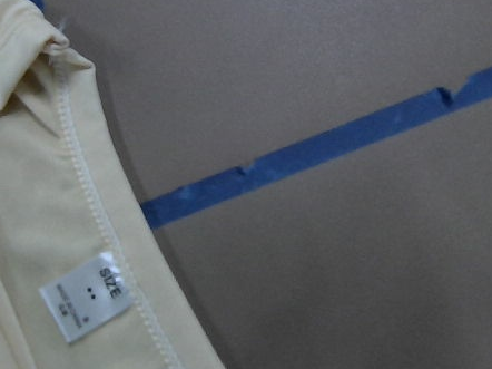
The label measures 2.7 cm across.
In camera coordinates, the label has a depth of 17.4 cm.
